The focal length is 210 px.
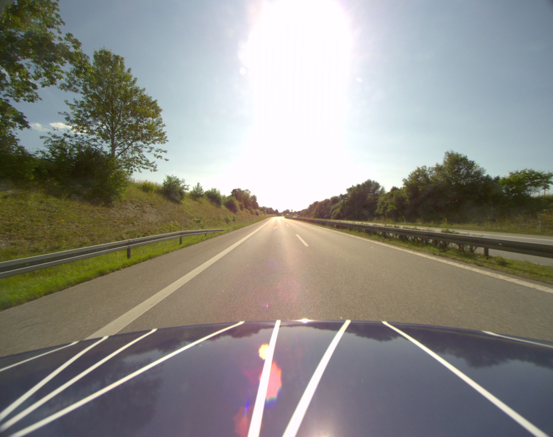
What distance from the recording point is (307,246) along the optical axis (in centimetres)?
1083

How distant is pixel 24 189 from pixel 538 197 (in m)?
42.5

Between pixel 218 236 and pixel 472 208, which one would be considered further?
pixel 472 208

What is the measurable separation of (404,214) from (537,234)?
23.0 meters

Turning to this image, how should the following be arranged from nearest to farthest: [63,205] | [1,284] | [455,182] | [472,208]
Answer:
1. [1,284]
2. [63,205]
3. [472,208]
4. [455,182]

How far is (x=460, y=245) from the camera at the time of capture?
6.65m

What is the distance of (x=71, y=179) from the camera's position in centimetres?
1485

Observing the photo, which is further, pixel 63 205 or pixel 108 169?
pixel 108 169

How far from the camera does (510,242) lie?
493 inches

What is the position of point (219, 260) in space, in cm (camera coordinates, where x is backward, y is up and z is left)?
(-808, -166, 224)

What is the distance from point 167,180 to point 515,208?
40.5 m

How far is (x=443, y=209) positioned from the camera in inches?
1242

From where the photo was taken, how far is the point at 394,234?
34.3 feet

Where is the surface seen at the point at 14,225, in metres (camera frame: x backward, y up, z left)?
(-8.34, -0.29, 10.44)

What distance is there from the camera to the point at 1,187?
33.1 ft

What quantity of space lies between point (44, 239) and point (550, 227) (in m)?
33.4

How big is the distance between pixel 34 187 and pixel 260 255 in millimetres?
13558

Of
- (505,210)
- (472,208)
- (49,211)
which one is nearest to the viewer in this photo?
(49,211)

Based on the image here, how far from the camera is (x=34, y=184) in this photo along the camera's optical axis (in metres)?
11.7

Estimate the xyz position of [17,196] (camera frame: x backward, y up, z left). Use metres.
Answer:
(-10.05, 1.07, 12.47)

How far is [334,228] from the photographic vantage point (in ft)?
75.6

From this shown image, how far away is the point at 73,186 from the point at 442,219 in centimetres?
4053

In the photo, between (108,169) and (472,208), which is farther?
(472,208)
